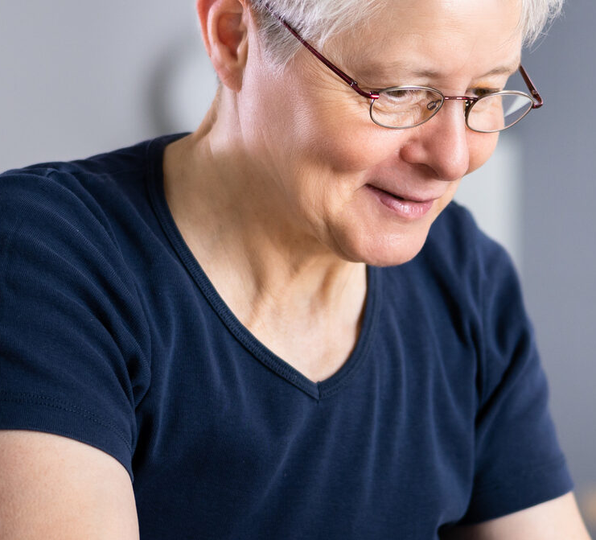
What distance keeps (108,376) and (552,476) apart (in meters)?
0.49

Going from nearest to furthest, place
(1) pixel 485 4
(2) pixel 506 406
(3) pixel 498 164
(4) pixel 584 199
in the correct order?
(1) pixel 485 4, (2) pixel 506 406, (3) pixel 498 164, (4) pixel 584 199

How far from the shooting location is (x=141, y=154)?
132 cm

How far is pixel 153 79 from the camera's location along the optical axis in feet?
13.9

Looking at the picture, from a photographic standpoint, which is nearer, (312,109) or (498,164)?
(312,109)

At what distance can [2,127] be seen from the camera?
12.9 ft

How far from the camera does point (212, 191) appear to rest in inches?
50.4

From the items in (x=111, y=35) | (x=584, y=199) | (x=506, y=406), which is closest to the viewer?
(x=506, y=406)

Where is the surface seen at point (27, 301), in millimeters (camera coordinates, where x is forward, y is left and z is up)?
(1069, 185, -21)

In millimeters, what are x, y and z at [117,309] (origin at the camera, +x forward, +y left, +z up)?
(1145, 133, -29)

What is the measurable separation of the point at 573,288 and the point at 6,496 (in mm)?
2680

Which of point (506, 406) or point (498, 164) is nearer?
point (506, 406)

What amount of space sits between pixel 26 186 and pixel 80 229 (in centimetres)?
5

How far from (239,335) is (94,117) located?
2991mm

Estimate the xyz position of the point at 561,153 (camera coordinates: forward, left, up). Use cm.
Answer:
(359, -61, 27)

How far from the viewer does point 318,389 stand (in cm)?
126

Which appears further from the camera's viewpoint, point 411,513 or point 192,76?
point 192,76

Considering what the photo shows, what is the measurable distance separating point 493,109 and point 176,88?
3.05 m

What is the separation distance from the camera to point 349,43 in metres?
1.14

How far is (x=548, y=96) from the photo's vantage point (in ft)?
12.0

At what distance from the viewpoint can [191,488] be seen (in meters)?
1.20

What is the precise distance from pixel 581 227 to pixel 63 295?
2.59 metres

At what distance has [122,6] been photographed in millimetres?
4205
